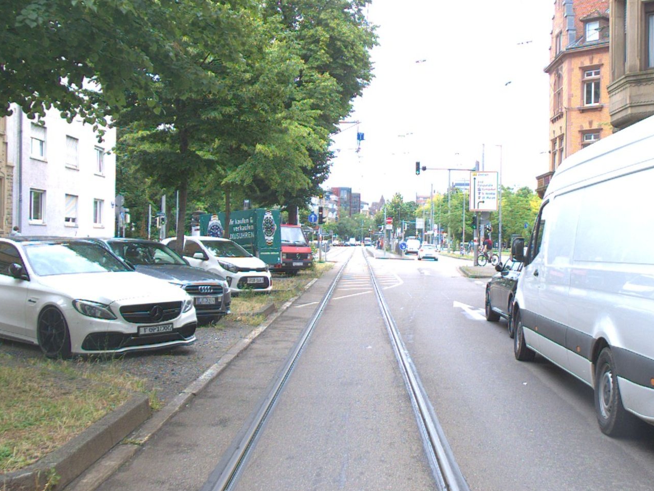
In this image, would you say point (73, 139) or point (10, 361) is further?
point (73, 139)

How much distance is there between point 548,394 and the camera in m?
8.54

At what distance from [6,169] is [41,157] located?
15.3 feet

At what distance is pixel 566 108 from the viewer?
51.0 metres

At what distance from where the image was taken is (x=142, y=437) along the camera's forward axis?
6472 millimetres

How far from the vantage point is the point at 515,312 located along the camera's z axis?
1119cm

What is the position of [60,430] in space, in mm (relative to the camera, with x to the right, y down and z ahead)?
(-1871, 1241, 6005)

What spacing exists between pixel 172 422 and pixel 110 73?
11.3ft

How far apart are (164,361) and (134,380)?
221 centimetres

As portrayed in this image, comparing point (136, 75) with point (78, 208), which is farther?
point (78, 208)

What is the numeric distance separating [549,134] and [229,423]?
5231 centimetres

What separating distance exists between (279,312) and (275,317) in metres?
1.19

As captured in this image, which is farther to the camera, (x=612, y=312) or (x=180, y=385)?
(x=180, y=385)

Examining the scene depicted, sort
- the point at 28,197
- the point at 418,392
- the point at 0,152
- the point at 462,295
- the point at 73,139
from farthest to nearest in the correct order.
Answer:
1. the point at 73,139
2. the point at 28,197
3. the point at 0,152
4. the point at 462,295
5. the point at 418,392

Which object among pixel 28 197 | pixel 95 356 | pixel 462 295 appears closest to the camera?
pixel 95 356

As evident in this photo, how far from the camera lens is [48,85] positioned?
882 centimetres

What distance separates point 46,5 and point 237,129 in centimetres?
1237

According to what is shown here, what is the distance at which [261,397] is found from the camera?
27.4 feet

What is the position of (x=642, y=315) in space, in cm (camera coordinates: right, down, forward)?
(231, 49, 592)

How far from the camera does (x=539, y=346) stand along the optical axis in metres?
9.93

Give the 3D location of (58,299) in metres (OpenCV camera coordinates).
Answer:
(-3.21, 0.62, 10.22)

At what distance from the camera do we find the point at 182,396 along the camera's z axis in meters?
7.93

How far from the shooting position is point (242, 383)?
8921 mm
